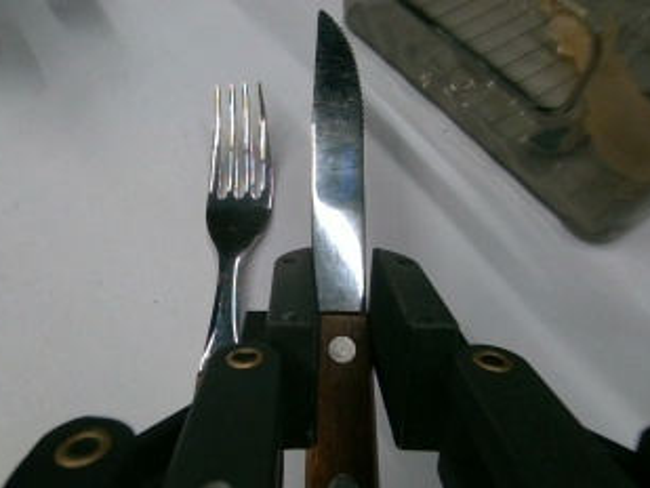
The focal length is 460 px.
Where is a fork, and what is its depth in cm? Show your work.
Location: (242, 179)
Endpoints: (208, 226), (262, 228)
Apparent size = sqrt((262 - 208)**2 + (228 - 226)**2) = 54 px
Actual size ~ 1.9 cm
Distance = focal length * actual size / apparent size = 460 * 1.9 / 54 = 16.2 cm
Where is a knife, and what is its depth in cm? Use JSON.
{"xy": [341, 457], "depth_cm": 7.5}
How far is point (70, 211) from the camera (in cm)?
17.3
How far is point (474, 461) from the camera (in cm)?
6.1
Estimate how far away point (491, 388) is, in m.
0.06
